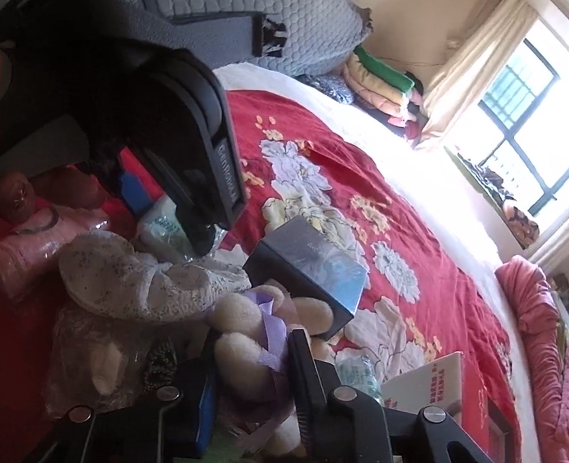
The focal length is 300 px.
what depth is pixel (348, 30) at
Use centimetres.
139.0
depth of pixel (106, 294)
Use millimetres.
100
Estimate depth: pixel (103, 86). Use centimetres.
6.6
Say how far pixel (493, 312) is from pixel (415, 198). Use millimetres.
392
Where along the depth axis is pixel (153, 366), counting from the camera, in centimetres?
10.6
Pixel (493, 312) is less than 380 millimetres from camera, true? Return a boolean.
False
